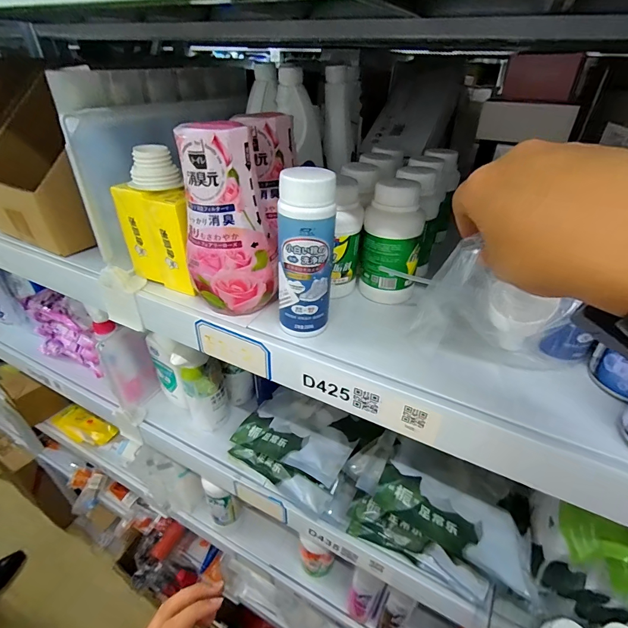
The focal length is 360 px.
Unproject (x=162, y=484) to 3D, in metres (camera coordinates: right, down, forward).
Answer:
(-0.325, 0.366, 0.764)

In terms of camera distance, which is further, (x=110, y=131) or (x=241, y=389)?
(x=241, y=389)

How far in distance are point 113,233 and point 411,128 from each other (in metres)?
0.46

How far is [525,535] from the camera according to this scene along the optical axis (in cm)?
39.5

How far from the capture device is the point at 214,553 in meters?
0.96

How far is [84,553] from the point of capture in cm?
142.0

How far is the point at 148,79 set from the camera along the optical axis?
0.46 meters

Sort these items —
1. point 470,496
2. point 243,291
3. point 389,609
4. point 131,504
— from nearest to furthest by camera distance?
point 243,291 → point 470,496 → point 389,609 → point 131,504

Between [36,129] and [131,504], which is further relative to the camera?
[131,504]

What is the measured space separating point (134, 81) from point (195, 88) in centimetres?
10.6

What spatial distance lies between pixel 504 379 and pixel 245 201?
27.3 centimetres

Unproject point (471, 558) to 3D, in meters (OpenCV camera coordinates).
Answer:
(0.157, 0.243, 0.354)

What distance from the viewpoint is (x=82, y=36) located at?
1.05 meters

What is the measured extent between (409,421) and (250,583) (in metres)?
0.86

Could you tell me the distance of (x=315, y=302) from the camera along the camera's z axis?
1.069 ft

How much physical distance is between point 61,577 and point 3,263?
140.6 cm

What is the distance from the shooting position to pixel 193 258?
34.5 cm

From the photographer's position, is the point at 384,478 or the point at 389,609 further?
the point at 389,609

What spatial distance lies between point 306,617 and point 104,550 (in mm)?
1055

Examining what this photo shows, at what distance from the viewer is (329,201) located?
28.9cm

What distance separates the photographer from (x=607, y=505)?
0.25 metres

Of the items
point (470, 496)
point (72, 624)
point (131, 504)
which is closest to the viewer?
point (470, 496)

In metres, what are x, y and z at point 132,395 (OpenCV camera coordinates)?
(-0.329, 0.148, 0.648)
